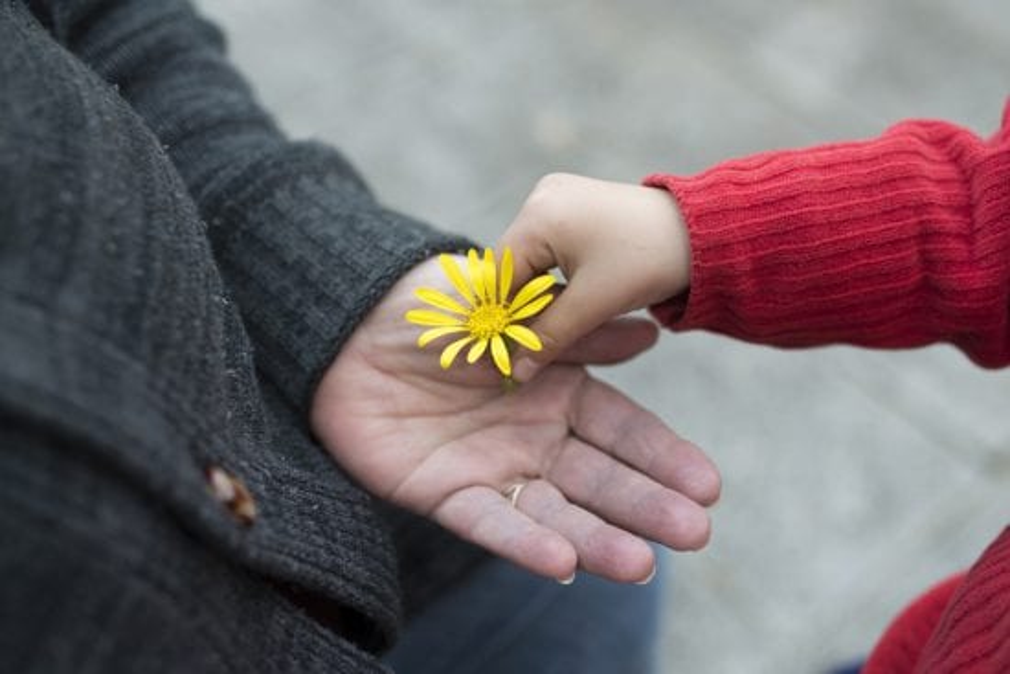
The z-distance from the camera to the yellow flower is 60.7 cm.
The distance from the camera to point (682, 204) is 58.8 cm.
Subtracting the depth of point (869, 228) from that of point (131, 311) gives -12.8 cm.
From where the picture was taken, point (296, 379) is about 60.9 cm away.
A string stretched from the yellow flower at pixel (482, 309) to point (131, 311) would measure 17.9 cm.
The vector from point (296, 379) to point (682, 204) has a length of 16.6 cm.
